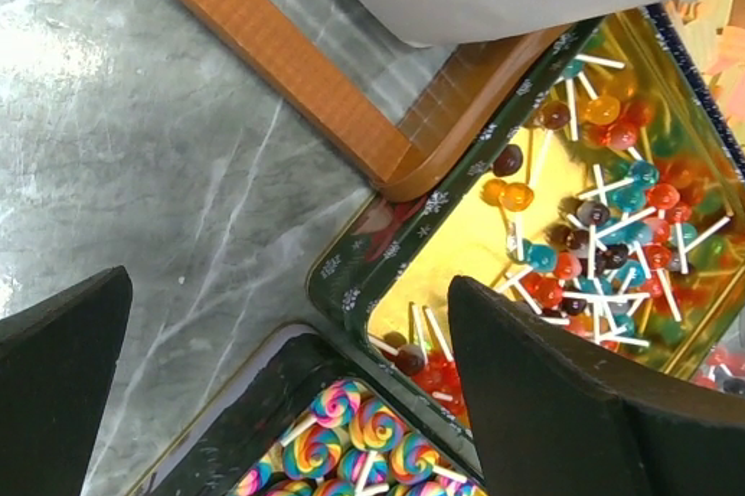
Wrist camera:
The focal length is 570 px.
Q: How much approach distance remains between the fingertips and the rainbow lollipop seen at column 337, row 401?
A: About 0.015 meters.
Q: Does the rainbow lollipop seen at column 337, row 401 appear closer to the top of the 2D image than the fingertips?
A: No.
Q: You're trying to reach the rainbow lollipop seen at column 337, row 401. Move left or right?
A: Confirmed: right.
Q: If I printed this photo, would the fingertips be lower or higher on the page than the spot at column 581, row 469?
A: In the photo, the fingertips appear higher than the spot at column 581, row 469.
